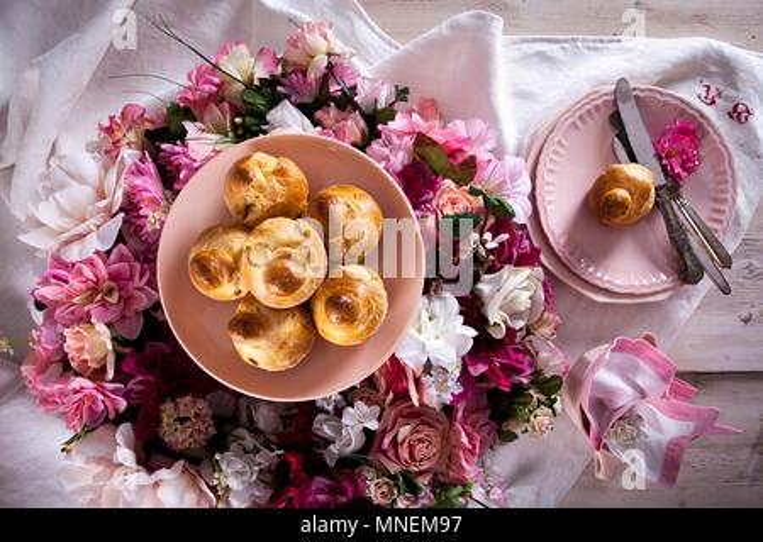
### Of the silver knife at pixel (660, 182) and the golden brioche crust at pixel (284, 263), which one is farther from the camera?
the silver knife

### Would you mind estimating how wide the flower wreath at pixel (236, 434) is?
0.498m

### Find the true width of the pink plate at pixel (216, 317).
0.235m

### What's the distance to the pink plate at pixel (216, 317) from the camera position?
0.956m

